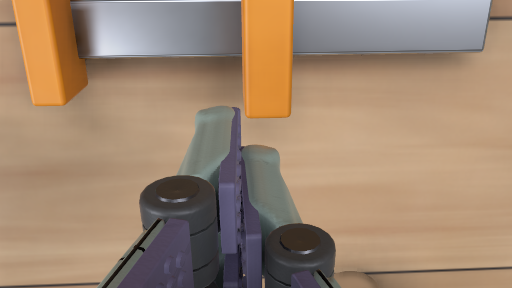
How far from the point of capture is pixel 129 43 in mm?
202

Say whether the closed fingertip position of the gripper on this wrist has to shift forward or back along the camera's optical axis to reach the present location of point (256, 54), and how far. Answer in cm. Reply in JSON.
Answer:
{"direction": "forward", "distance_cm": 3.3}

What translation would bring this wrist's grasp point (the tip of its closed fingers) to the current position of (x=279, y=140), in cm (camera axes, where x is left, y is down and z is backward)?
(-1.7, -1.7, -11.0)

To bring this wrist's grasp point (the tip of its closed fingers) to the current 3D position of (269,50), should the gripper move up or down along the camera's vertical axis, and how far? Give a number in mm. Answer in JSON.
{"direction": "up", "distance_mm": 49}

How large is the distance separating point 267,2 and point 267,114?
4.1cm

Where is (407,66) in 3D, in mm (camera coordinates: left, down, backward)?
(-77, -39, -231)

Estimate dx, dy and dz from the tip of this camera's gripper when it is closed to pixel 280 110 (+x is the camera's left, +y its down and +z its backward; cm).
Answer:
(-1.4, -2.8, -4.2)

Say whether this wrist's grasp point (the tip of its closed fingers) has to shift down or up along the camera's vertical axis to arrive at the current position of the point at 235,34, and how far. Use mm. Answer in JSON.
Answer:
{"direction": "up", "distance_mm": 64}

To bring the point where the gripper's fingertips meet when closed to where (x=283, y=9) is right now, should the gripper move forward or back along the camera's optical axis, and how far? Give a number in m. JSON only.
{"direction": "forward", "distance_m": 0.028}

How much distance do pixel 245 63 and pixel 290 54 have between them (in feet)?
0.055

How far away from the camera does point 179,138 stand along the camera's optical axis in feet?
0.784

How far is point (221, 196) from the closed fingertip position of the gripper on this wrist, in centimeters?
3.8

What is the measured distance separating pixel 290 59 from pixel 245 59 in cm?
1.7

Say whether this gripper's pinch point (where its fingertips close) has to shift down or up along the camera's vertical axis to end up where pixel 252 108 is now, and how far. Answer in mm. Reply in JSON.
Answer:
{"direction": "up", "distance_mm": 29}

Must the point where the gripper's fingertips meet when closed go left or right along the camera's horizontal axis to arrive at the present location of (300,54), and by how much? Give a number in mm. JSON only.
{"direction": "right", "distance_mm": 25}

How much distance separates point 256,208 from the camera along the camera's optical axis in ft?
0.356

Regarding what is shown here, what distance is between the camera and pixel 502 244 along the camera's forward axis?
27.6 cm

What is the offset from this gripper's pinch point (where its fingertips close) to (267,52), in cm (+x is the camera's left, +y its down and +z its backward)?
(-0.9, -4.8, -3.3)

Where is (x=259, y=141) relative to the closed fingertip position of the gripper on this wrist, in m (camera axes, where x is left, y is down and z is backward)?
(-0.007, -0.016, -0.110)

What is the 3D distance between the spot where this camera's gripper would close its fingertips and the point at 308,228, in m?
0.036
